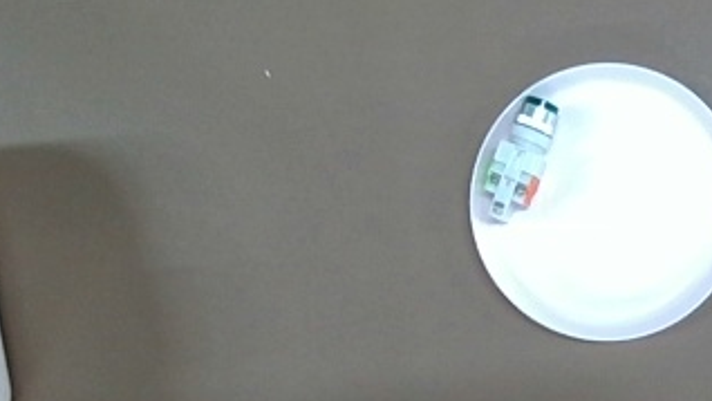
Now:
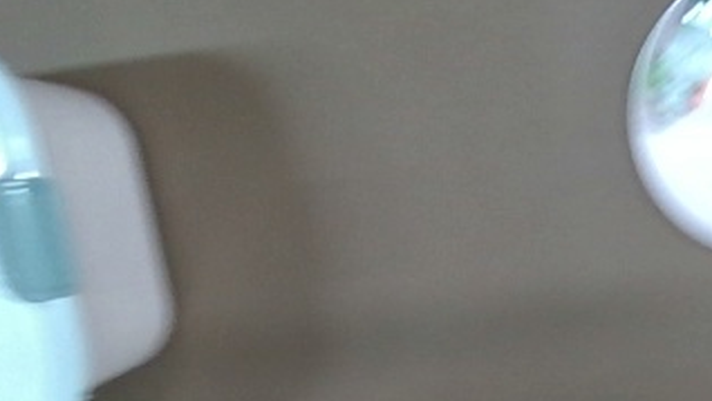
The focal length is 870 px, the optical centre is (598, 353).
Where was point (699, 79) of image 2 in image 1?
[531, 177]
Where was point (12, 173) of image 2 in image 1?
out of view
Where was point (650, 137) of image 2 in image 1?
[490, 230]
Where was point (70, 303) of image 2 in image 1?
out of view
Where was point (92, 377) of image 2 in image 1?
out of view
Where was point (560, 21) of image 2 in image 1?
[403, 123]
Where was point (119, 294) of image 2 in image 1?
out of view
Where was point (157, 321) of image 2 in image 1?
out of view
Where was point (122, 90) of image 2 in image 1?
out of view
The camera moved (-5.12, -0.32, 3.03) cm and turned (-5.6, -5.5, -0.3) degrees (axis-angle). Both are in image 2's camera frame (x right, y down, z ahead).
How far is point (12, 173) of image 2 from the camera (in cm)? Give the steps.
Same point in image 1: out of view, so can't triangulate
Estimated depth ≈ 45.6 cm
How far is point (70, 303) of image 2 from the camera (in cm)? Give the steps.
Same point in image 1: out of view, so can't triangulate
Estimated depth ≈ 48.0 cm
